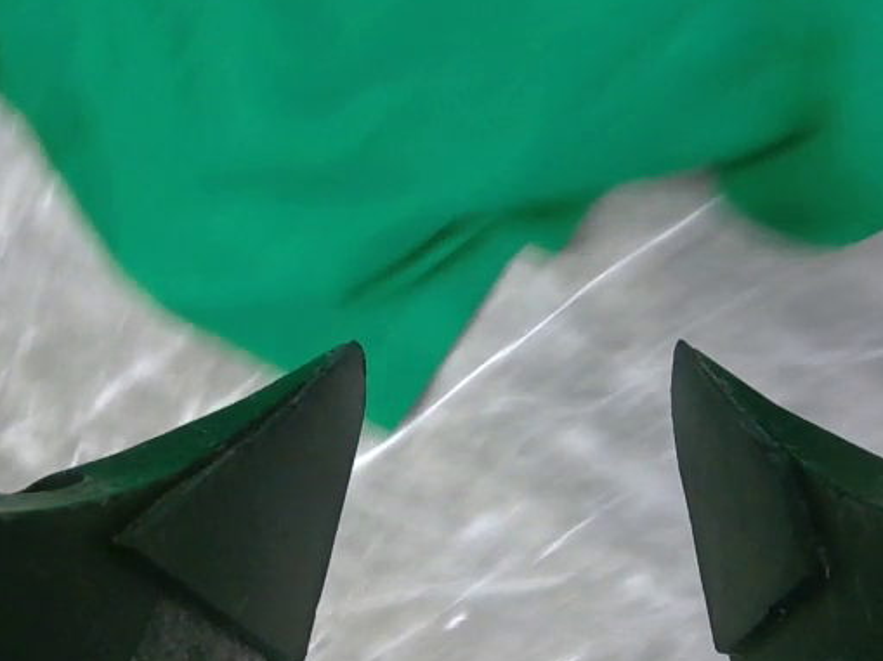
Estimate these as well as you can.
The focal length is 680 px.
The gripper tips — how far from the green cloth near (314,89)? (in centimetres) Number only.
=> 13.3
